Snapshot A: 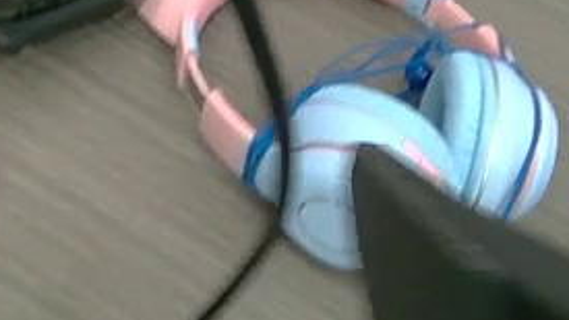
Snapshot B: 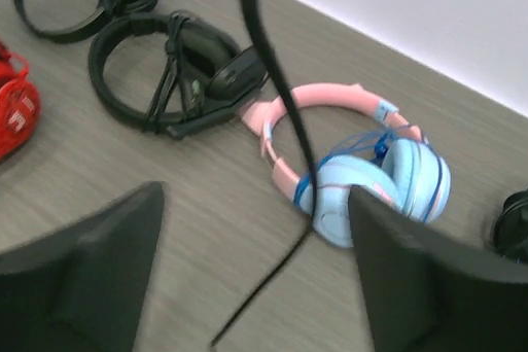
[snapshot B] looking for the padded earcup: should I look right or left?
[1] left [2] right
2
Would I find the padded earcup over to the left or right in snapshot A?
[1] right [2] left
1
